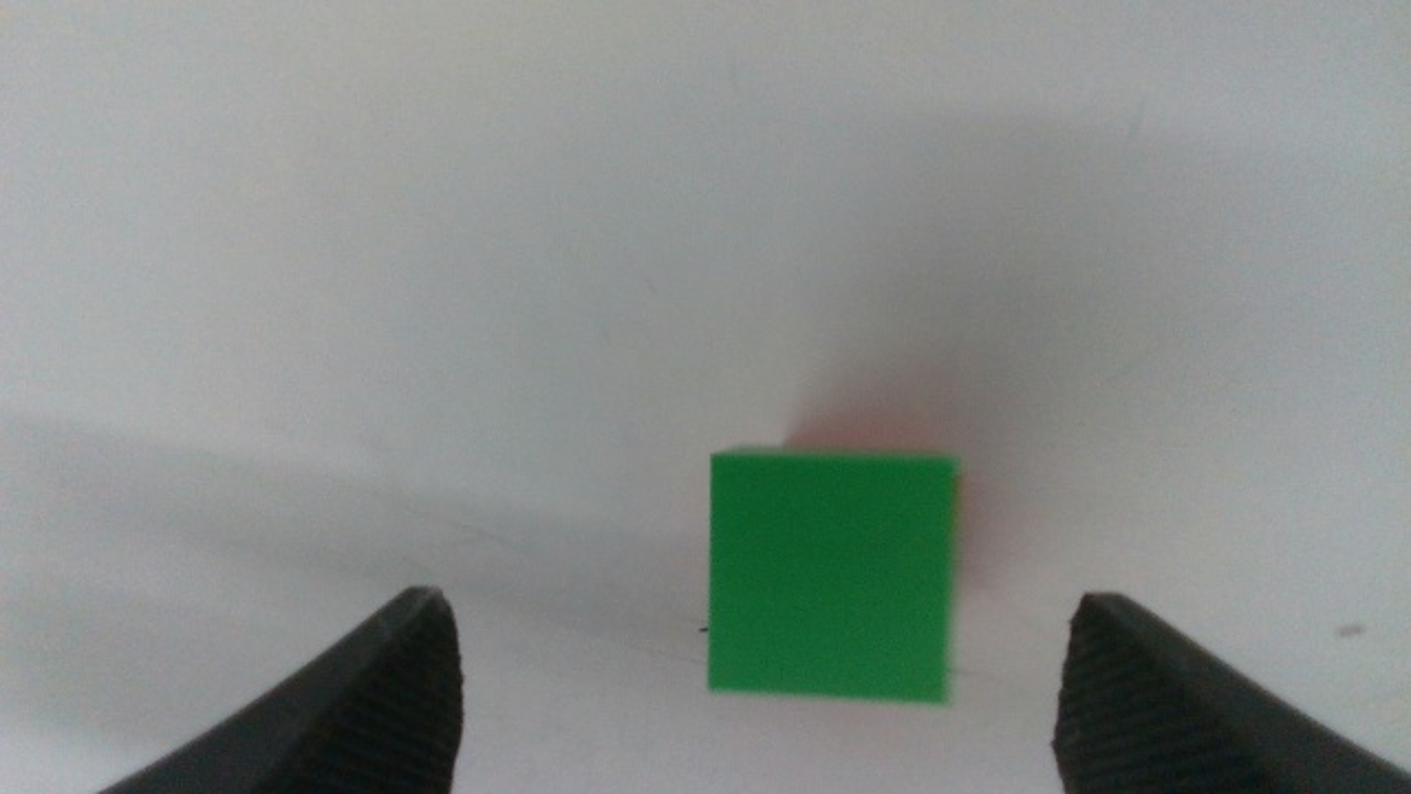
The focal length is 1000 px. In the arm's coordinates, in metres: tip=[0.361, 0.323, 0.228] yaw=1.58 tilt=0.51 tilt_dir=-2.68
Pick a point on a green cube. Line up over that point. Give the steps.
Green cube: pixel (832, 572)
Where the gripper would land: (846, 588)
Error right in the image ≈ -0.002 m
Error up in the image ≈ 0.004 m
Image right, in the arm's axes = (cos(yaw), sin(yaw)) = (cos(1.58), sin(1.58)) = (-0.009, 1.000)
Image up, in the arm's axes = (-sin(yaw), cos(yaw)) = (-1.000, -0.009)
Move = error right · image right + error up · image up = -0.002 · (-0.009, 1.000) + 0.004 · (-1.000, -0.009) = (-0.004, -0.002) m
Target = tip + move = (0.361, 0.323) + (-0.004, -0.002) = (0.357, 0.321) m
Distance to move = √((-0.004)² + (-0.002)²) = 0.004 m
Lined up already (within 0.02 m)? 0.004 < 0.02, so yes
